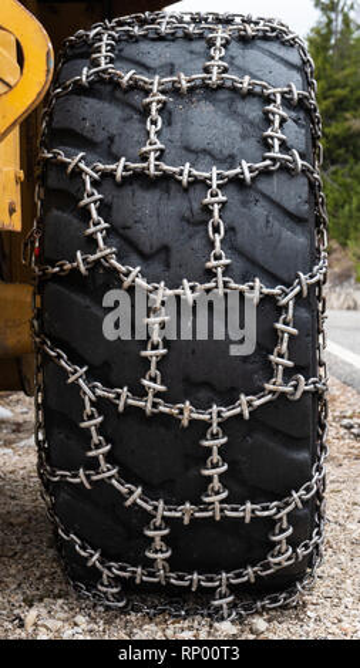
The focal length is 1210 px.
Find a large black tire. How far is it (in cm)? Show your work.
Position in the image: (171, 259)
Edges: (158, 20), (175, 591)
Apparent size = sqrt((175 - 158)^2 + (591 - 20)^2) = 571 px
Actual size ≈ 150.0 cm
Depth = focal length * actual size / apparent size = 1210 * 150.0 / 571 = 317.9 cm
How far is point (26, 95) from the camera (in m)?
2.772
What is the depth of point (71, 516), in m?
3.241
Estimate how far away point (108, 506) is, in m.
3.190
